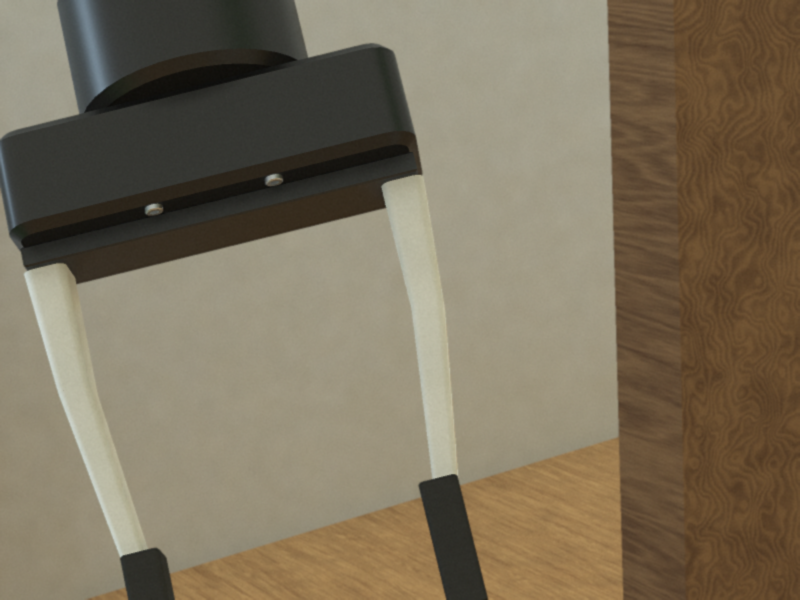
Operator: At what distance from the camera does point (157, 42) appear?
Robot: ~0.61 meters
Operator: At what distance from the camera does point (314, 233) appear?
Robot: ~4.25 meters
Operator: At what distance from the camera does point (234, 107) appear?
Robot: ~0.61 meters
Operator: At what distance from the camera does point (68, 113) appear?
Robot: ~3.85 meters
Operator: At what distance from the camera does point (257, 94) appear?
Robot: ~0.61 meters
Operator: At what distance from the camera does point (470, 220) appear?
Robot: ~4.53 meters
